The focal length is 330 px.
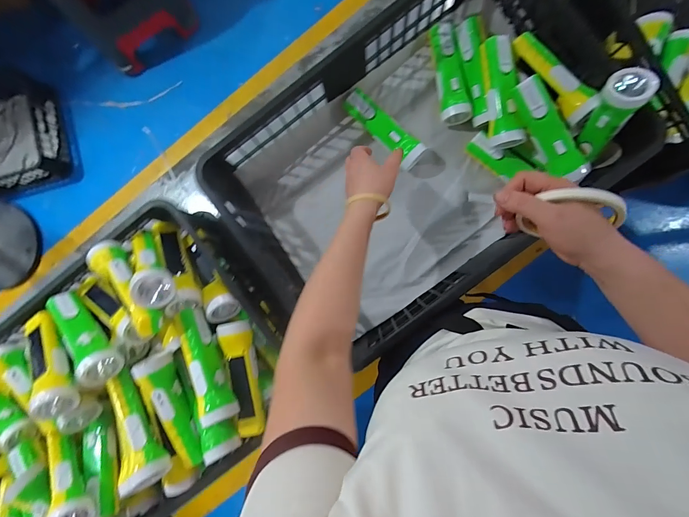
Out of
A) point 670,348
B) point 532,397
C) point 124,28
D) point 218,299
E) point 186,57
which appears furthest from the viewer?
point 186,57

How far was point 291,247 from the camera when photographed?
633 millimetres

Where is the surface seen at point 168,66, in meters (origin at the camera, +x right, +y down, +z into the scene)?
(-0.761, -0.831, 1.434)

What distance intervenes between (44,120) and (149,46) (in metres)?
0.531

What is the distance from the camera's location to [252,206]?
0.630m

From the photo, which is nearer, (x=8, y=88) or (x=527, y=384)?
(x=527, y=384)

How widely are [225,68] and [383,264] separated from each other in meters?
1.343

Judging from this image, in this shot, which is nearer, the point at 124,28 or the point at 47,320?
the point at 47,320

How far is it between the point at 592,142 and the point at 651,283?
0.362m

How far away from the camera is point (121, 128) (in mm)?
1431

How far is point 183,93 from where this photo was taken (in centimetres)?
145.5

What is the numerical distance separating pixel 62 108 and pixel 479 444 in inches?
80.58

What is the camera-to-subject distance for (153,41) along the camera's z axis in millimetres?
1358

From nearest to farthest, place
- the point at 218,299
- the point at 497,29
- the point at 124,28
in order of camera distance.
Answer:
the point at 218,299, the point at 497,29, the point at 124,28

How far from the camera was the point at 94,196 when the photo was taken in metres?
1.484

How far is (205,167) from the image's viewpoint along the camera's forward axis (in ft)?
1.677

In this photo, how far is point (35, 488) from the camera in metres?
0.500

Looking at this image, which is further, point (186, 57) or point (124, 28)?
point (186, 57)

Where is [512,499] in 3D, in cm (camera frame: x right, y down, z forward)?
(7.9, 11.3, 15.6)

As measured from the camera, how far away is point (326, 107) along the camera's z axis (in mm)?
614

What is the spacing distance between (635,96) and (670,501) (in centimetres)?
50.9

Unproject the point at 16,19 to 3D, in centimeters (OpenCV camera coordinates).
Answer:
(-142.1, -103.6, 143.6)

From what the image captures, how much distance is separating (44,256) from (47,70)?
0.841m
